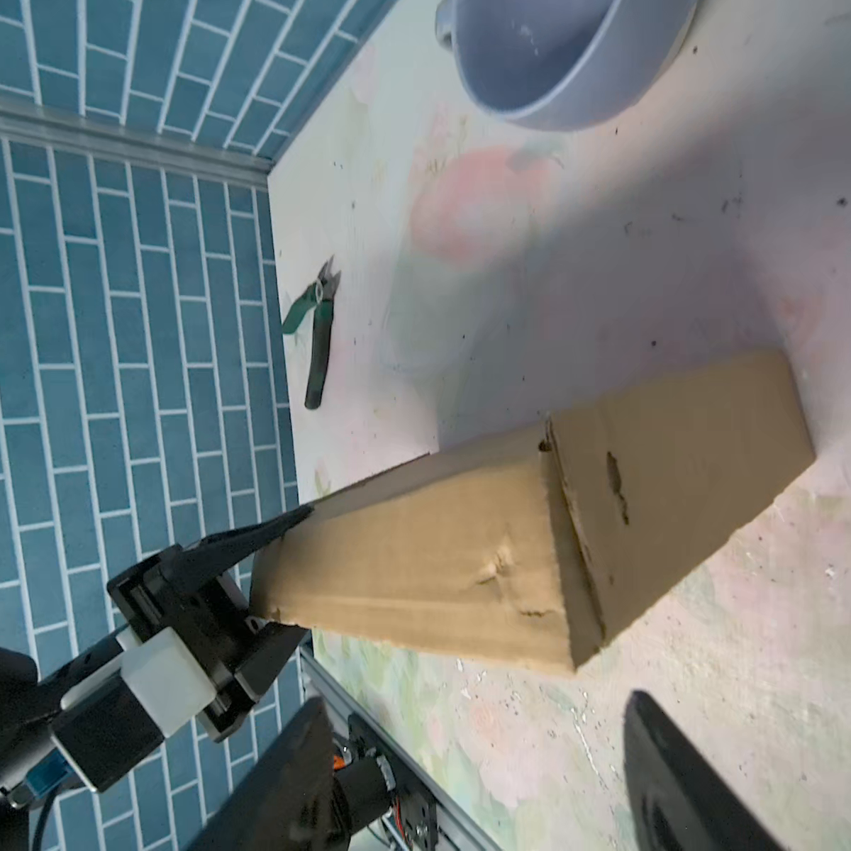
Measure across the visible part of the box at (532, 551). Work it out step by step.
Physical size ≈ 23.2 cm
Edge pixels: (309, 626), (812, 459)
Size in the image = √((812 - 309)² + (626 - 459)²) = 530 px
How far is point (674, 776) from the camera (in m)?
0.071
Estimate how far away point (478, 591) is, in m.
0.127
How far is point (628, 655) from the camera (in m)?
0.301
